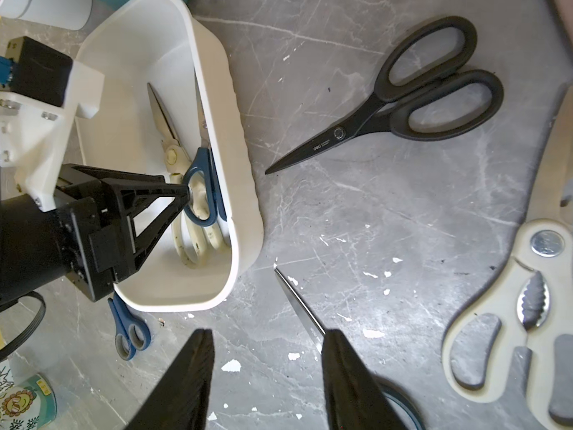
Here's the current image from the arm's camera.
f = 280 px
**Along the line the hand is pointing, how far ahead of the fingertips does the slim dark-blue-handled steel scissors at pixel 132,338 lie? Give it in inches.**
7.0 in.

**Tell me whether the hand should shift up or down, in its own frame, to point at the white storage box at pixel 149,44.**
The gripper should go up.

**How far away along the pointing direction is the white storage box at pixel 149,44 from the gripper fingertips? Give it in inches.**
9.7 in more.

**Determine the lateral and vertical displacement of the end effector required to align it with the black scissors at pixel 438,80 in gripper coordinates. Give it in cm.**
Move the gripper 12.1 cm right and 6.0 cm up.

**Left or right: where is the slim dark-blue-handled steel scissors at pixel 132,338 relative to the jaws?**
Pretty sure it's left.

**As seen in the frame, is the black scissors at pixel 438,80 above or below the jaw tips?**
In the frame, the black scissors at pixel 438,80 is above the jaw tips.

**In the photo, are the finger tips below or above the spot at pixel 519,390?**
The finger tips appear above the spot at pixel 519,390 in the photo.

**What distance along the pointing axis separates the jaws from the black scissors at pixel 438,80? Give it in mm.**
Estimated 141 mm.

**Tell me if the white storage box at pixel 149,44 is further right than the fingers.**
No.

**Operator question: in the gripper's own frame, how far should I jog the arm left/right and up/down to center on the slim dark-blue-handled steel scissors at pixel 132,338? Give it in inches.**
Go 6.5 in left and 9.4 in down.

